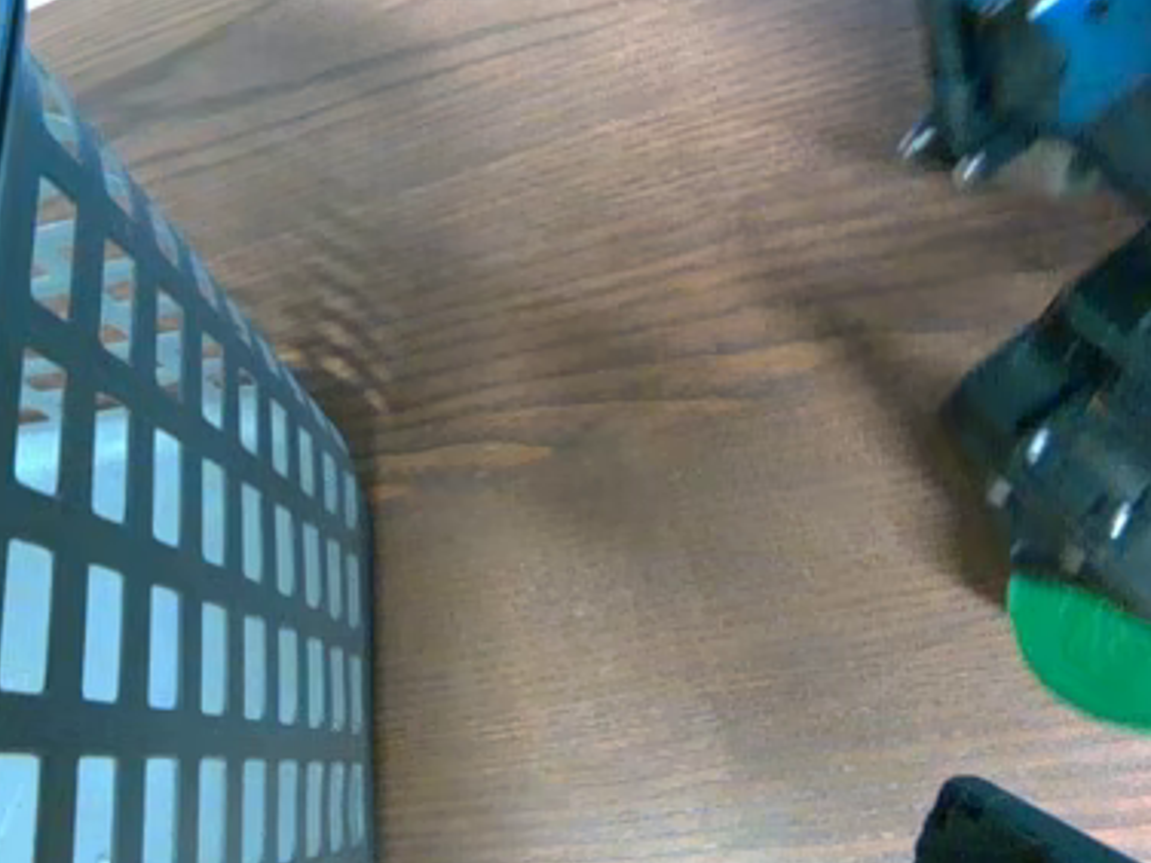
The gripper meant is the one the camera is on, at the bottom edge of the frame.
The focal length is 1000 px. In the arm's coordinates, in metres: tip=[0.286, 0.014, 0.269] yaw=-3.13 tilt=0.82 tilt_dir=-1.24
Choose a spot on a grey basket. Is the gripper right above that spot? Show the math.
Grey basket: at (120, 582)
Spot straight below the gripper: (676, 813)
Error right in the image ≈ -0.088 m
Error up in the image ≈ 0.044 m
Image right, in the arm's axes = (cos(yaw), sin(yaw)) = (cos(-3.13), sin(-3.13)) = (-1.000, -0.012)
Image up, in the arm's axes = (-sin(yaw), cos(yaw)) = (0.012, -1.000)
Move = error right × image right + error up × image up = -0.088 × (-1.000, -0.012) + 0.044 × (0.012, -1.000) = (0.089, -0.043) m
Target = tip + move = (0.286, 0.014) + (0.089, -0.043) = (0.375, -0.029) m
Distance to move = √(0.089² + (-0.043)²) = 0.099 m
Lined up (within 0.02 m)? 0.099 ≥ 0.02, so no
